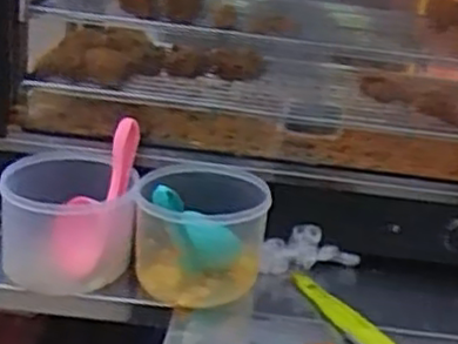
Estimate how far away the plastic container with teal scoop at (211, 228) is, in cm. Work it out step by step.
Endpoints: (199, 163), (199, 309)
True span: about 19.2 cm
Apparent span = 309 - 163 = 146 px
Focal length: about 800 px
Depth = focal length * true span / apparent span = 800 * 19.2 / 146 = 105.2 cm
